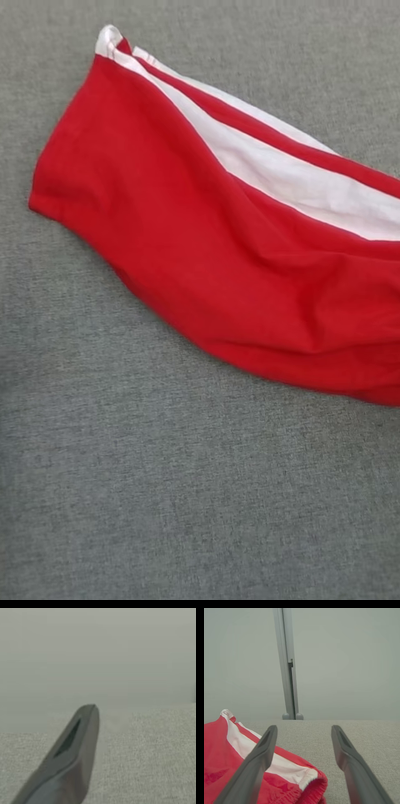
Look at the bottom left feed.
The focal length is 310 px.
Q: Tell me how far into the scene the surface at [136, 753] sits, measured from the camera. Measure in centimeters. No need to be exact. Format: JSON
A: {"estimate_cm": 24}
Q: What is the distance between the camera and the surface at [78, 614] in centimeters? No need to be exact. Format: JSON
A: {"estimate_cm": 56}
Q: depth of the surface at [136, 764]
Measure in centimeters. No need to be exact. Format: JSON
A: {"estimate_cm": 23}
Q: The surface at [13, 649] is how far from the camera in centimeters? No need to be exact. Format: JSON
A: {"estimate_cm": 60}
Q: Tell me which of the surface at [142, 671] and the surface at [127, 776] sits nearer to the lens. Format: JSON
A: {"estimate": "surface at [127, 776]"}
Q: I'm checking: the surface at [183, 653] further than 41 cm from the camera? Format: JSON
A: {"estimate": true}
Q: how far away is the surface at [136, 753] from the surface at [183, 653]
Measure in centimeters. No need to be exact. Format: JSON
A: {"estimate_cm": 40}
